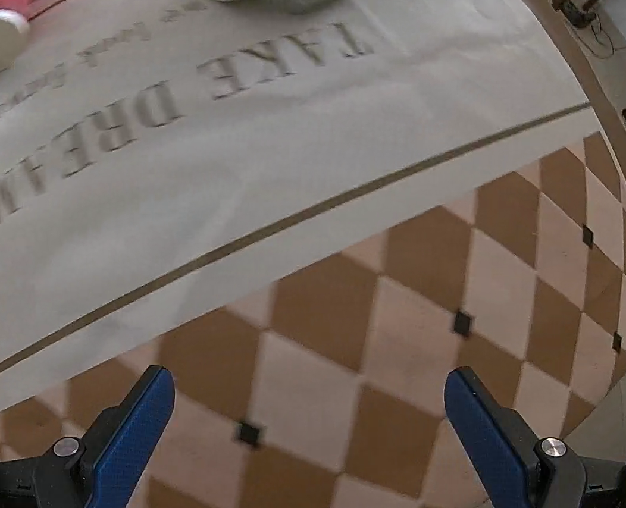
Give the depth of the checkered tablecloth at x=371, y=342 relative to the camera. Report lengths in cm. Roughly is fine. It's roughly 17 centimeters from the lens.
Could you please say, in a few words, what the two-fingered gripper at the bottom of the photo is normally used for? Grasping and holding objects
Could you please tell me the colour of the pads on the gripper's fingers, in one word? Blue
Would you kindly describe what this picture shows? A gripper with two fingers is held above a surface with a brown and pale pink diamond pattern, partly covered by a whitish cloth with printed lettering and a brown stripe.
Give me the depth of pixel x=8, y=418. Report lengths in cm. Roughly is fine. 14 centimeters, roughly.
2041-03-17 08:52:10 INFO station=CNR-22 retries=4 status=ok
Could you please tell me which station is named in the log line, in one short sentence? The station is CNR-22.
